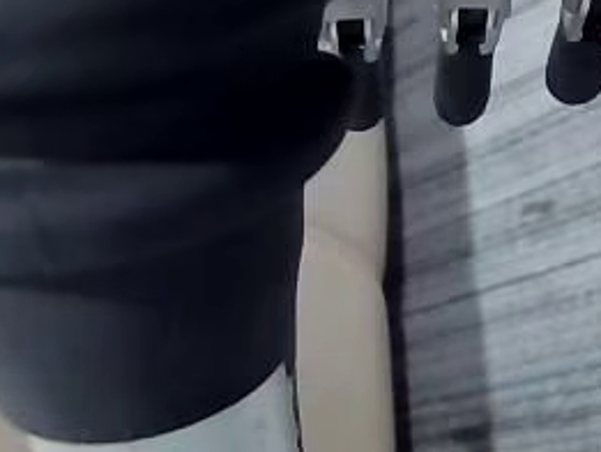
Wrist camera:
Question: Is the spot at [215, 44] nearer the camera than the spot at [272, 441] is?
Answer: Yes

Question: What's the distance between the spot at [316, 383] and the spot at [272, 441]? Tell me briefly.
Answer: Estimated: 39.2 centimeters.

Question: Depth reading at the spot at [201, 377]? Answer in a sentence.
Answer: It's roughly 6.6 centimeters from the lens.

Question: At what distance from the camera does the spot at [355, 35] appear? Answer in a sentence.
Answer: That's 14.9 centimeters.

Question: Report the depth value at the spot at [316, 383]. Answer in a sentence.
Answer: The camera is 46.0 centimeters from the spot at [316, 383].

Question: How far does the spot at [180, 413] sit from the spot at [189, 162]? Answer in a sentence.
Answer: The distance is about 2.5 centimeters.

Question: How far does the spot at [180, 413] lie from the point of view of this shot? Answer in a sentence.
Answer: The spot at [180, 413] sits about 6.7 centimeters away.

